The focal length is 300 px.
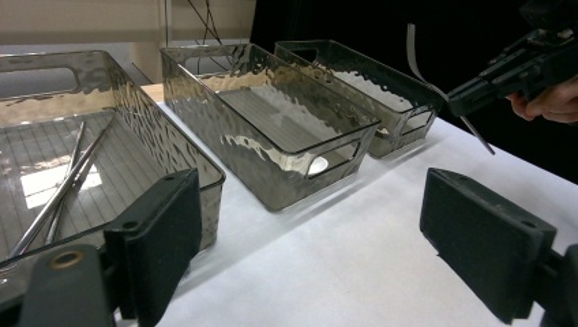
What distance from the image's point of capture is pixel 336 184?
14.09 inches

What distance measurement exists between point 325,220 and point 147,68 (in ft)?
6.118

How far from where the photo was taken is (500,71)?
318 mm

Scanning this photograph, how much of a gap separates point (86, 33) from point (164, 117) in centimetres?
135.8

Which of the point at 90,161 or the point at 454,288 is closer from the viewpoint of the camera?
the point at 454,288

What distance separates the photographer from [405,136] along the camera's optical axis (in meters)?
0.436

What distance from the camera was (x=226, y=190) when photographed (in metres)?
0.313

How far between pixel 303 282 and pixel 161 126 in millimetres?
192

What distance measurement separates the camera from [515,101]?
32.0 cm

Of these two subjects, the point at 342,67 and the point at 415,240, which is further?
the point at 342,67

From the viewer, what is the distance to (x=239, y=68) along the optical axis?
1.590 ft

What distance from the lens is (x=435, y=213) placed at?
90 millimetres

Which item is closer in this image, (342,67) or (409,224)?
(409,224)

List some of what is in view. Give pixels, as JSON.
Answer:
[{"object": "fork", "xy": [485, 143]}]

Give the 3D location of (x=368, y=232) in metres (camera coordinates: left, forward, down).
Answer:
(-0.082, 0.306, 0.071)

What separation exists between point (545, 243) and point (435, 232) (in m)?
0.031

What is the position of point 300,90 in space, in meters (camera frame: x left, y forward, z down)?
(-0.017, 0.431, -0.107)

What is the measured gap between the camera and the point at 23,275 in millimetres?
141
